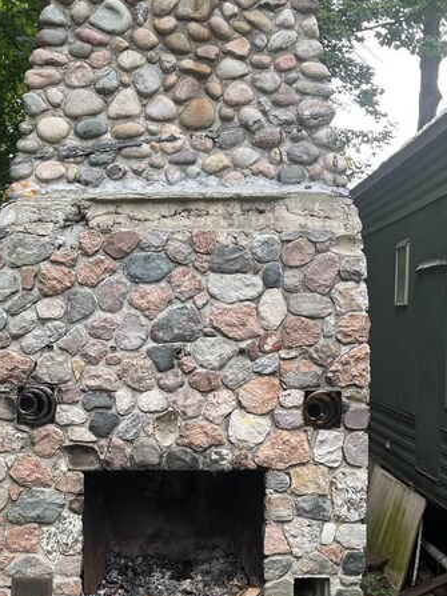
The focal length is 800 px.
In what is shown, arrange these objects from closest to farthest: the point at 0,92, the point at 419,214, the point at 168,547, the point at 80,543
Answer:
the point at 80,543 < the point at 168,547 < the point at 419,214 < the point at 0,92

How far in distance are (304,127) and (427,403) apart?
284cm

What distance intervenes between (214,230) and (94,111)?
41.3 inches

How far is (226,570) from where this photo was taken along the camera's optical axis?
564 cm

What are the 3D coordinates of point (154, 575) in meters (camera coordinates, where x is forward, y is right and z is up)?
(5.56, -0.49, -1.96)

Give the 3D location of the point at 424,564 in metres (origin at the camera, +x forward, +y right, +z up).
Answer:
(6.28, 1.59, -2.11)

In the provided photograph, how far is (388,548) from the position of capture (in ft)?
19.9

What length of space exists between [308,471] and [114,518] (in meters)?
1.84

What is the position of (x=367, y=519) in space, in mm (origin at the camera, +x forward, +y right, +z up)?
(6931, 1252, -1928)

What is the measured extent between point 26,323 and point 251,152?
1.72 meters

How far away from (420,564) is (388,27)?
29.6 feet

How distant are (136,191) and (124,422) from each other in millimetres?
1393

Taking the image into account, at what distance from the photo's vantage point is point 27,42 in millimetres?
13473

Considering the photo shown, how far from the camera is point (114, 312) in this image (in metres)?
4.79

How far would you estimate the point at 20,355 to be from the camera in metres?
4.74

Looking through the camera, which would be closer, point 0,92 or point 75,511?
point 75,511

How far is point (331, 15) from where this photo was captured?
11.6m

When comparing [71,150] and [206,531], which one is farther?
[206,531]

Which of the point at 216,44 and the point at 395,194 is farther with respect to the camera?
the point at 395,194

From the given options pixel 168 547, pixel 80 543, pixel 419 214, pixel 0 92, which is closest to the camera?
pixel 80 543

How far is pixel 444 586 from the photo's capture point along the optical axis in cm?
547

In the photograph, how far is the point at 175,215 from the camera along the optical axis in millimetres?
4855

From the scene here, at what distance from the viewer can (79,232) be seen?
4.81 m
